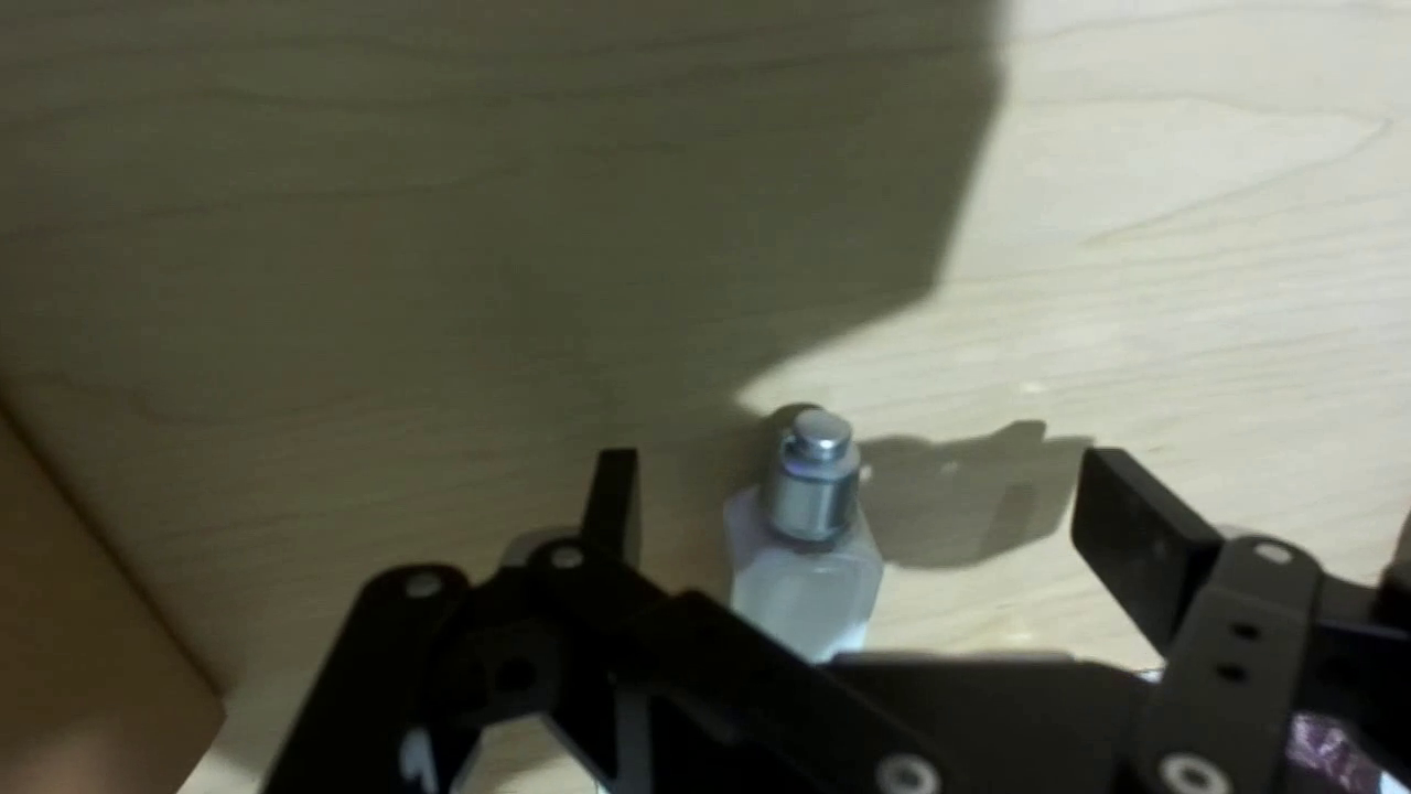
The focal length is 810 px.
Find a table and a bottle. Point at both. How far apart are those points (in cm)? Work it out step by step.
Table: at (1191, 276), depth ≈ 15.8 cm
Bottle: at (810, 551), depth ≈ 15.7 cm
Offset in the image plane ≈ 9.1 cm
Depth offset = 15.8 - 15.7 = 0.1 cm
Straight-line distance = sqrt(offset in the image plane^2 + depth offset^2) = sqrt(9.1^2 + 0.1^2) = 9.1 cm
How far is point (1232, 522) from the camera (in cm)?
20.3
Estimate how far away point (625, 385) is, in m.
0.15
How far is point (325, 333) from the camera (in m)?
0.14
